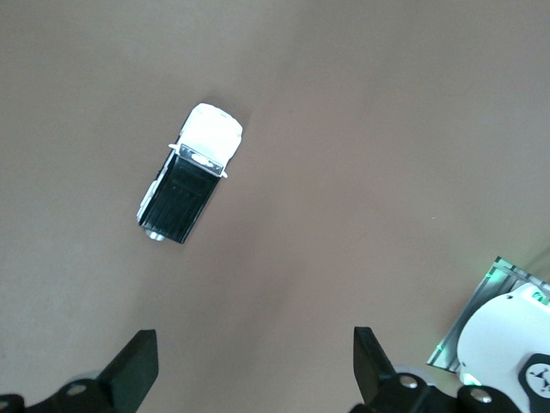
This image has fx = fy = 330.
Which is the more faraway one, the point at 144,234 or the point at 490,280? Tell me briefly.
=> The point at 490,280, by depth.
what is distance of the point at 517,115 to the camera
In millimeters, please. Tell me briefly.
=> Roughly 415 mm from the viewpoint.
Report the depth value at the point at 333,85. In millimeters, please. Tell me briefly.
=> Estimated at 343 mm.
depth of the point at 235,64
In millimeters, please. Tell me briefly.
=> Approximately 313 mm.
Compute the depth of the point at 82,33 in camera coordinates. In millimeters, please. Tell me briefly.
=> Close to 275 mm.
